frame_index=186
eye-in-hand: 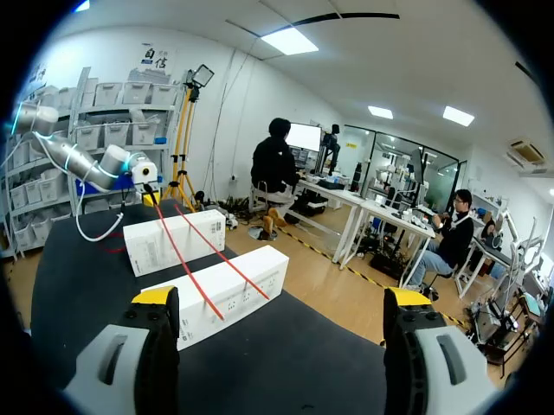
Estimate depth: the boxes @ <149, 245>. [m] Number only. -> 0.33
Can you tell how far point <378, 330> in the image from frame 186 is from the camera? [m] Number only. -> 1.07
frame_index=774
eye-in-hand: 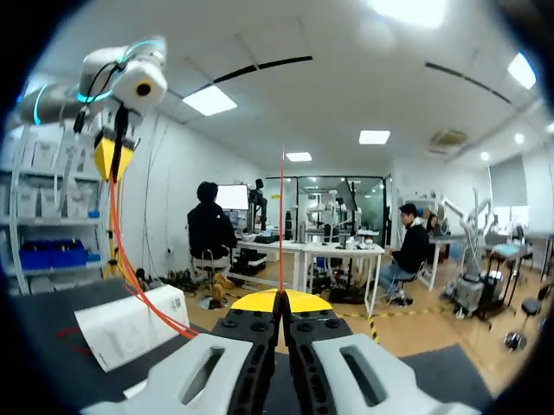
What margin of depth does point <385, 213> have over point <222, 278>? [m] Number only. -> 3.20
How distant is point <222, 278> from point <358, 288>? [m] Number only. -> 1.84
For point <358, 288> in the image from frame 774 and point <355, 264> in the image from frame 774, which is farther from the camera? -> point <355, 264> in the image from frame 774
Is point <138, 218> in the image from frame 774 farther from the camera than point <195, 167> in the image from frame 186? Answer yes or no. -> no
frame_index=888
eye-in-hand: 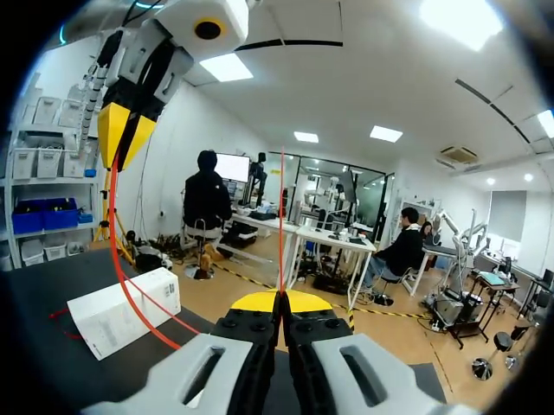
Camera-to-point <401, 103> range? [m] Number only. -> 1.77
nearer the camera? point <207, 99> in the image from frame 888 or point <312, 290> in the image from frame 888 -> point <312, 290> in the image from frame 888
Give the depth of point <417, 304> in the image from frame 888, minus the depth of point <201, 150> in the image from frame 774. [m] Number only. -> -1.49
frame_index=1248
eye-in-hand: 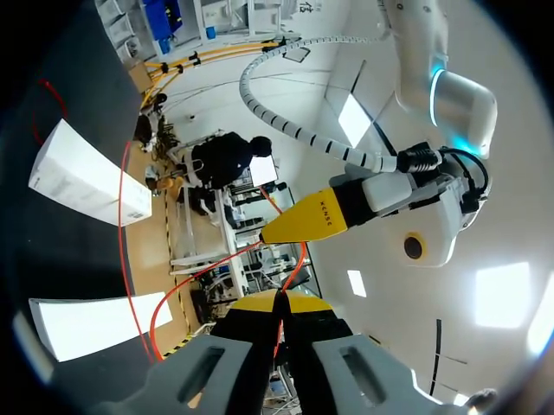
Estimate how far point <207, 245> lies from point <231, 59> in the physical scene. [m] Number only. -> 3.06
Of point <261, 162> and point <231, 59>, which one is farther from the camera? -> point <261, 162>
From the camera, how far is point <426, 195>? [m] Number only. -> 0.10
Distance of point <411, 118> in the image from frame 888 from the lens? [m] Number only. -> 2.02
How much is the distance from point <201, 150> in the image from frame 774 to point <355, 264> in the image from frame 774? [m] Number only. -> 3.91
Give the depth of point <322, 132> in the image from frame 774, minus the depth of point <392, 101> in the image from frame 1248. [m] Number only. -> 1.84
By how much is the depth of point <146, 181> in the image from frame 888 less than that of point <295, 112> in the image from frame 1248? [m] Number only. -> 0.92
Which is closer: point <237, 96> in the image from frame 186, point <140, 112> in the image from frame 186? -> point <140, 112> in the image from frame 186
